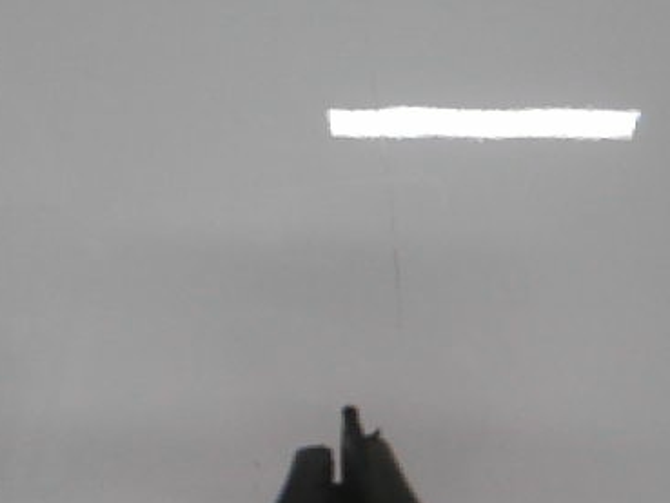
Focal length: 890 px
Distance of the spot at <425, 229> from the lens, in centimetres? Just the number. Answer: 30.0
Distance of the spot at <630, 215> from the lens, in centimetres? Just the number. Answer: 29.6
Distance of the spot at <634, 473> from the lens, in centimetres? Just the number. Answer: 30.0
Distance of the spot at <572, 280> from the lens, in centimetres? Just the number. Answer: 29.6
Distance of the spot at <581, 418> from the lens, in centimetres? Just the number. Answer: 29.9
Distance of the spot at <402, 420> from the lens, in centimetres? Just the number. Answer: 30.4
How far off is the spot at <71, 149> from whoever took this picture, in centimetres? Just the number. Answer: 31.3
